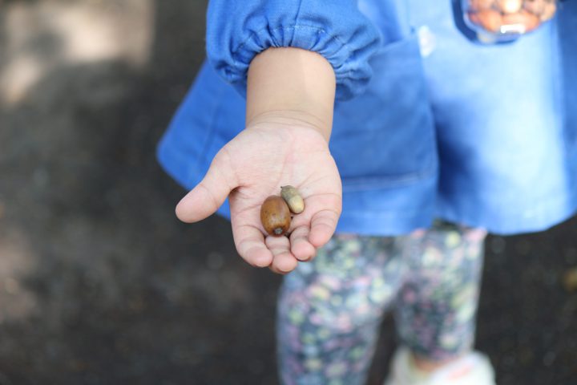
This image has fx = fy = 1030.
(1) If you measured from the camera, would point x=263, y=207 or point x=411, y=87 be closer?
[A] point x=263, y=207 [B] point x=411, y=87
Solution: A
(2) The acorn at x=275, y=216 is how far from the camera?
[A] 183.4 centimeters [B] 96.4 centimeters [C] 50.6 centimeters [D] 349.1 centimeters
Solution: C
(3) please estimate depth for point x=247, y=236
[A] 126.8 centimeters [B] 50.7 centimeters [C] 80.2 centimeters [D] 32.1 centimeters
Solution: B
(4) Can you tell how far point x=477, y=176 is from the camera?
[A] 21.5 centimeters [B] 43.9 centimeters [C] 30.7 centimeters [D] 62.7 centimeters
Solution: D
